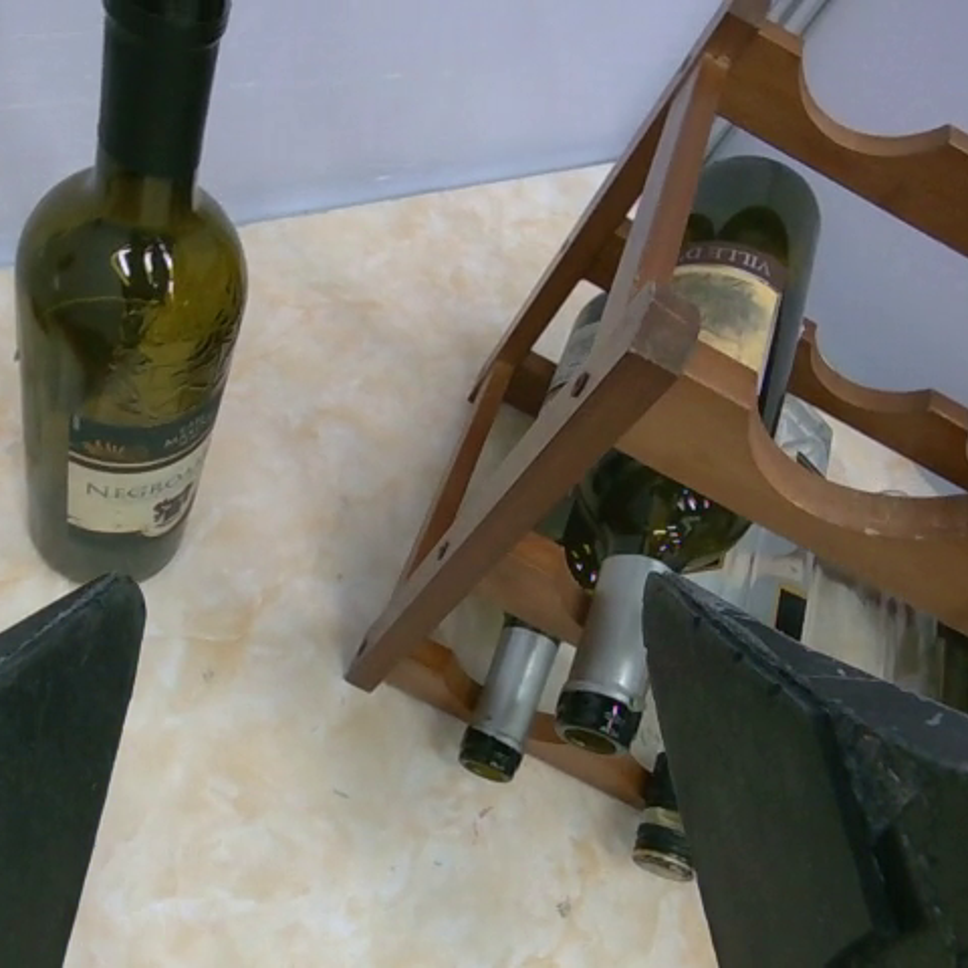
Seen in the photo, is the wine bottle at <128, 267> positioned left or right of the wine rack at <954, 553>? left
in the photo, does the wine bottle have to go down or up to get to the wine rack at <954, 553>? down
